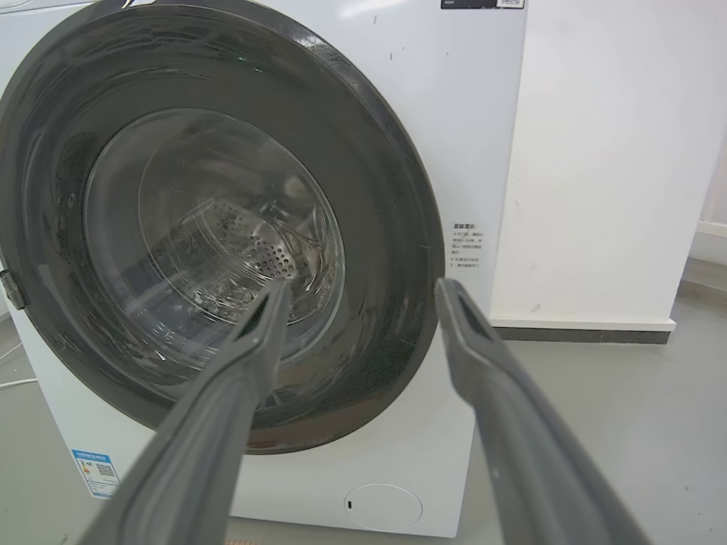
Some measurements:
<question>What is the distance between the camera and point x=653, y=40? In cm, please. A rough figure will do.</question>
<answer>It's 69 centimetres away.</answer>
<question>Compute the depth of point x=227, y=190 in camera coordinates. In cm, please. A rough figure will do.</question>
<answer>41 centimetres from the camera.</answer>
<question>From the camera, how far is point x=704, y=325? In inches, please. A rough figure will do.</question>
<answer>I'd estimate 40 inches.</answer>
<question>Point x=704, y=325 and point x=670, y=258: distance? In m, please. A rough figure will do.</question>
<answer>That's roughly 0.33 metres.</answer>
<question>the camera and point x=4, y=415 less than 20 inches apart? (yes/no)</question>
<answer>no</answer>
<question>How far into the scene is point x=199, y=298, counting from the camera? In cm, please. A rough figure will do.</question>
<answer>About 47 centimetres from the camera.</answer>
